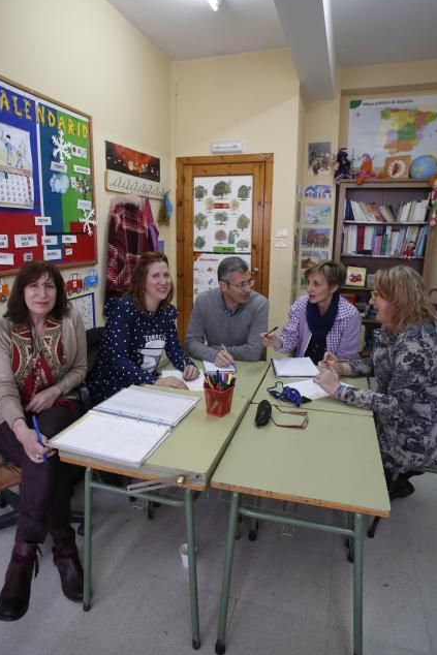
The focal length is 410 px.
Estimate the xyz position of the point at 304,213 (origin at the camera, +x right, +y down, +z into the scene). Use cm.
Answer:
(93, -125, 445)

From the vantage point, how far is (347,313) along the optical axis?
2.33 m

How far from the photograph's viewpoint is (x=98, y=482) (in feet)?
4.71

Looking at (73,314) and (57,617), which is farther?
(73,314)

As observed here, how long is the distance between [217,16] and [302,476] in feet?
11.6

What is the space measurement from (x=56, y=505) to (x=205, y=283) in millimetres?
3030

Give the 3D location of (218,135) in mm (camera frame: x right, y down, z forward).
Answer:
(1, -1939, 4106)

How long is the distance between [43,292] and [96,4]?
2.42m

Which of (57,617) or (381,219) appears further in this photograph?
(381,219)

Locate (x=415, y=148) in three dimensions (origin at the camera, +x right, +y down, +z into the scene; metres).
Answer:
(2.02, -1.84, 4.17)

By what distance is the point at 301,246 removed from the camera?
179 inches

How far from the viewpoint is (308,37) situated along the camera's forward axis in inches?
113

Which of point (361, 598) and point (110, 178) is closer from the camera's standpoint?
point (361, 598)

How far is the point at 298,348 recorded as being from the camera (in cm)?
255

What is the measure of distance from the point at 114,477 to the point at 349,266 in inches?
134

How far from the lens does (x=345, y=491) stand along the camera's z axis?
3.80 ft

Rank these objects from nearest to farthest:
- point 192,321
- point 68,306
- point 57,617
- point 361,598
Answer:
point 361,598
point 57,617
point 68,306
point 192,321

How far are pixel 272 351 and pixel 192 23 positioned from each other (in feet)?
10.1

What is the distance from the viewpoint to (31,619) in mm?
1524

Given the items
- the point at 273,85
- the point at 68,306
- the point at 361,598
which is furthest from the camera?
the point at 273,85

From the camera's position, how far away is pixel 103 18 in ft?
9.75

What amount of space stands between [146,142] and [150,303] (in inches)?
90.6

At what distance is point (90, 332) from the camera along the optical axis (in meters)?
2.41
